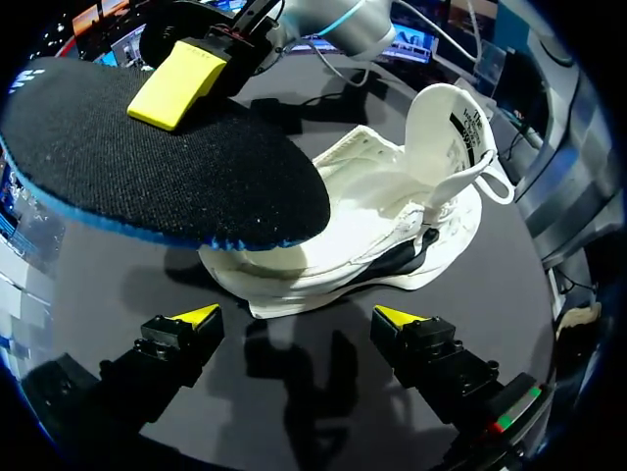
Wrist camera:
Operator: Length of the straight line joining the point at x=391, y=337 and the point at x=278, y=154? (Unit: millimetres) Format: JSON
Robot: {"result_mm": 97}
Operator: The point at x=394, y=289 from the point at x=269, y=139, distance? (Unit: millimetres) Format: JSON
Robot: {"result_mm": 178}
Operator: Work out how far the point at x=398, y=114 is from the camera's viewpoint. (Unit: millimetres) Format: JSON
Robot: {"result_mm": 351}
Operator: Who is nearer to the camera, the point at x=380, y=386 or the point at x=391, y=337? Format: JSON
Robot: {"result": "point at x=391, y=337"}
